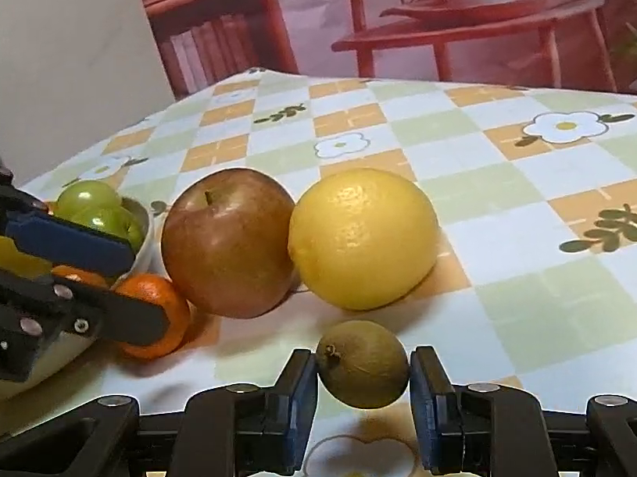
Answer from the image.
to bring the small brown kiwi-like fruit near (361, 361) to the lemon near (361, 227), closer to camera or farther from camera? farther
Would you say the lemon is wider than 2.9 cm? yes
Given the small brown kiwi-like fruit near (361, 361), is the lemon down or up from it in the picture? up
